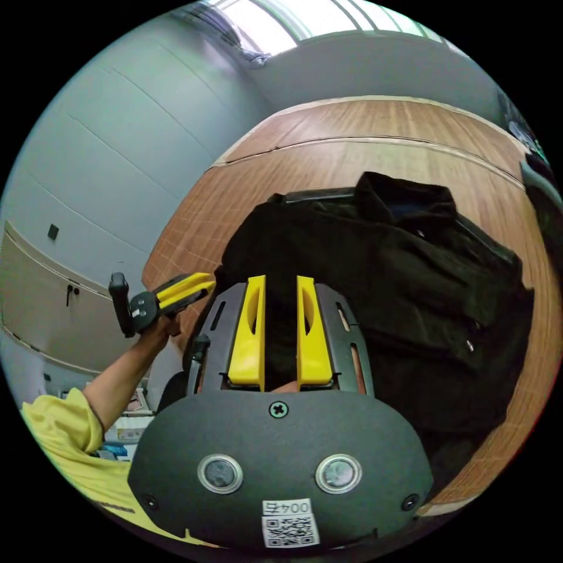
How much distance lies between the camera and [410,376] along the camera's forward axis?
15.0cm

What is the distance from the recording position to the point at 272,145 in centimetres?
59.8

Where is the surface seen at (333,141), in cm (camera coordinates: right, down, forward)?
(18.6, -50.8, 42.7)

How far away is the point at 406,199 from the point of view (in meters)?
0.235

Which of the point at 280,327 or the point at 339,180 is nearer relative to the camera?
the point at 280,327

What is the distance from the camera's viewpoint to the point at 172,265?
1.855 ft

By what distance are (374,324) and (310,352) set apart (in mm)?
164

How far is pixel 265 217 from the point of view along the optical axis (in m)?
0.343

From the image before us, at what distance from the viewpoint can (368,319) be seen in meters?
0.195

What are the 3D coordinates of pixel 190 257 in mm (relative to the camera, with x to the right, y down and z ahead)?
(-325, -98, 523)

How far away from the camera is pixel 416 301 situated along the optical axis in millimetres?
174

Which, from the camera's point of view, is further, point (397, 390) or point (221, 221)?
point (221, 221)

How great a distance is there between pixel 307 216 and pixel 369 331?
245mm

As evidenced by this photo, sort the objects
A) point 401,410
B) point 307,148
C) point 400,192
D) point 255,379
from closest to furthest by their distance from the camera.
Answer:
point 255,379 → point 401,410 → point 400,192 → point 307,148

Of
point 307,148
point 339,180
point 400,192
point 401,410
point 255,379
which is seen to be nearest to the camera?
point 255,379

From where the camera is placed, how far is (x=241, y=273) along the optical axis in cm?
30.2

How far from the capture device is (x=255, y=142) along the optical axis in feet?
2.344

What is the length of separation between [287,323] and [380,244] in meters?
0.194

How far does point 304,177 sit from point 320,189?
0.117m

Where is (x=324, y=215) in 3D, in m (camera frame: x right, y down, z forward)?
(0.086, -0.139, 0.302)

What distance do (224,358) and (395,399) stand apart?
0.724 feet

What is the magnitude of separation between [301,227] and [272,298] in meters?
0.151

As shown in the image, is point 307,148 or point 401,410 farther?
point 307,148
